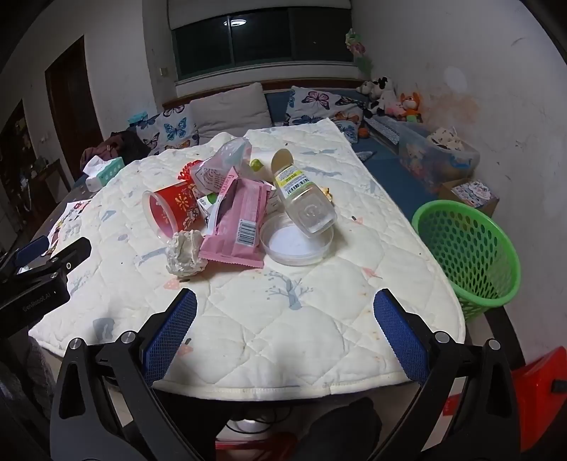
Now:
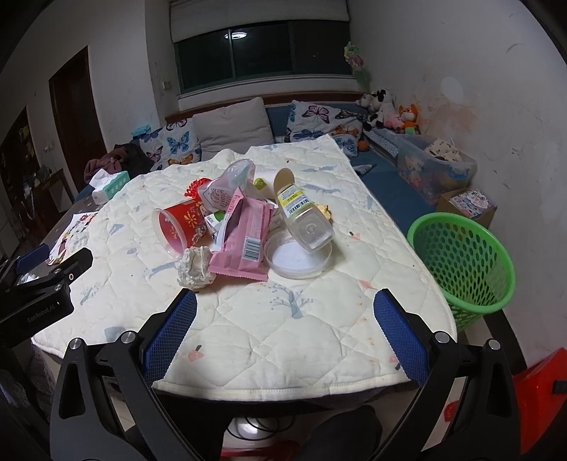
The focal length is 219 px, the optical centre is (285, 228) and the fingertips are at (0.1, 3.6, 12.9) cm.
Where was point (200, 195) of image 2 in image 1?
[192, 177]
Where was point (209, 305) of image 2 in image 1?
[200, 294]
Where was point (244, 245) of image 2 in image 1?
[238, 228]
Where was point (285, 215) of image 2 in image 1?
[283, 197]
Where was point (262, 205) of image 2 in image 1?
[258, 186]
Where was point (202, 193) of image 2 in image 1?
[195, 173]
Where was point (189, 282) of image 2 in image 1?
[178, 269]
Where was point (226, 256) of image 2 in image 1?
[218, 240]
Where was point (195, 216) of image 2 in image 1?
[187, 199]
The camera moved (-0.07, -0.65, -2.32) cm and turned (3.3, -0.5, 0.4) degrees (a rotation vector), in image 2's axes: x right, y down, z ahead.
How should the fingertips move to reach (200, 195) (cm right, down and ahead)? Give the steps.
In image 1: (192, 177)
Lens distortion: small
Without the rotation = (192, 177) rotated by (-3.3, 0.5, -0.4) degrees = (195, 191)
Parallax in x = 195 - 200 = -5 px, too small to triangulate
Depth by eye ≈ 31.3 cm
Right of the camera ≈ -12.9 cm
Down from the camera ≈ -4.9 cm
Offset = (right, down, depth) - fingertips = (-12.9, -4.9, 31.3) - (0.1, 3.6, 12.9) = (-13.0, -8.5, 18.4) cm
Is that point where the fingertips would close? no
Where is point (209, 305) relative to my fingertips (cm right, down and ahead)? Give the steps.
In image 1: (200, 294)
Lens distortion: small
Without the rotation = (200, 294) rotated by (-3.3, 0.5, -0.4) degrees = (201, 308)
Parallax in x = 201 - 209 = -8 px, too small to triangulate
Depth by eye ≈ 25.6 cm
Right of the camera ≈ -9.6 cm
Down from the camera ≈ 9.8 cm
Offset = (right, down, depth) - fingertips = (-9.6, 9.8, 25.6) - (0.1, 3.6, 12.9) = (-9.7, 6.2, 12.7) cm
Is that point where the fingertips would close? no
